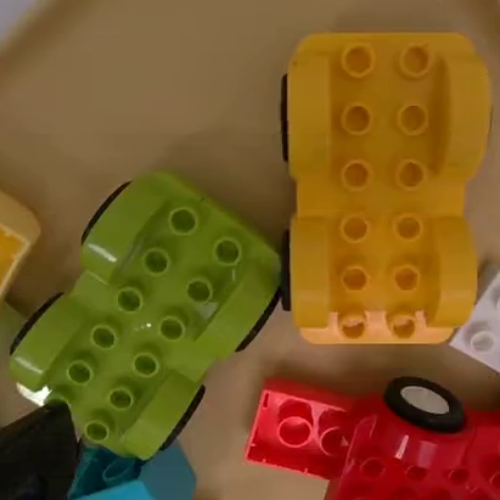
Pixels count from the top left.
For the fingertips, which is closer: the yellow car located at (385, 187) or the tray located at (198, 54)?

I'd say the yellow car.

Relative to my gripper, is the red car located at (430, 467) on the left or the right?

Right for the red car located at (430, 467).

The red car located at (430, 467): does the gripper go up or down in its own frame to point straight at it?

Shift down.

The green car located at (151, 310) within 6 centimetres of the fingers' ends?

Nope

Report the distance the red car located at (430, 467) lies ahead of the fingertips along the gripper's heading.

The red car located at (430, 467): 3.3 centimetres.

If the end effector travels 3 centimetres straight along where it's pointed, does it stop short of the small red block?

Yep

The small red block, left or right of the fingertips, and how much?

0.3 centimetres left or so.

